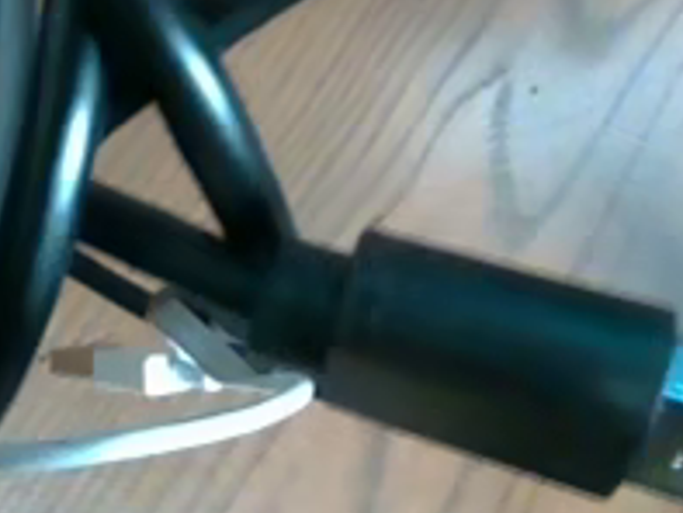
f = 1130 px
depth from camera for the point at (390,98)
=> 373 mm
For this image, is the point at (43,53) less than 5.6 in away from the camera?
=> yes
